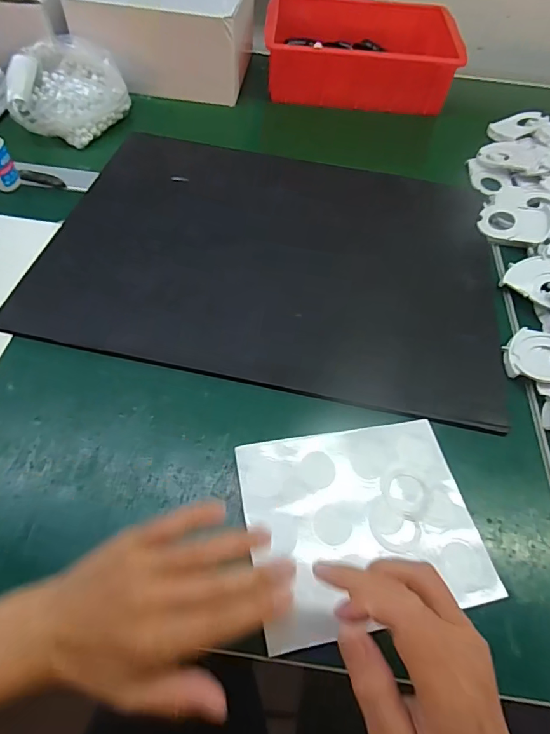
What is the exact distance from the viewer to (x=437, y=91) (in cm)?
65.3

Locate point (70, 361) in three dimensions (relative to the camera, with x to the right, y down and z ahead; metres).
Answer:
(-0.191, -0.005, 0.408)

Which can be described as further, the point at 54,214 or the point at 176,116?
the point at 176,116

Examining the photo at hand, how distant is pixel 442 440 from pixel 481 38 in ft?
3.433

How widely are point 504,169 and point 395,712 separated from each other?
0.630 m

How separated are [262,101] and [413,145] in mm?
263

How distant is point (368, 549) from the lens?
33.3cm

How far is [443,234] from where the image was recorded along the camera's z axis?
52.5 centimetres

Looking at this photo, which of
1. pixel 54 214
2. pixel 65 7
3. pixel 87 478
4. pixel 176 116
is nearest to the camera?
pixel 87 478

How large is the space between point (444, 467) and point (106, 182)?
1.630 feet

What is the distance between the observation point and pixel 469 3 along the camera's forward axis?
93.3 cm

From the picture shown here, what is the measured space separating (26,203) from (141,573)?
0.474 meters

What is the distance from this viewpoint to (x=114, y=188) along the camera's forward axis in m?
0.526

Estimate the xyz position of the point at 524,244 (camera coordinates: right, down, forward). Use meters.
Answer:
(0.290, -0.143, 0.516)

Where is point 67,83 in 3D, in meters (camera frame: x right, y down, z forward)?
(-0.282, -0.384, 0.581)

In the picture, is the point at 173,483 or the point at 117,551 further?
the point at 173,483

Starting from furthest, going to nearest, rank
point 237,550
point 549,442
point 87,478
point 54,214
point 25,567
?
point 54,214 > point 549,442 > point 87,478 > point 25,567 > point 237,550

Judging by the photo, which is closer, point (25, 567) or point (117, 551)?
point (117, 551)

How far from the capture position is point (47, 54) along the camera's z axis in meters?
0.587

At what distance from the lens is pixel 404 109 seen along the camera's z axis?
2.239 feet

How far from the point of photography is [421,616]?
0.227m

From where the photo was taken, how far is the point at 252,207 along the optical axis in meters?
0.535

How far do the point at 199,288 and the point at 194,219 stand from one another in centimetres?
9.9
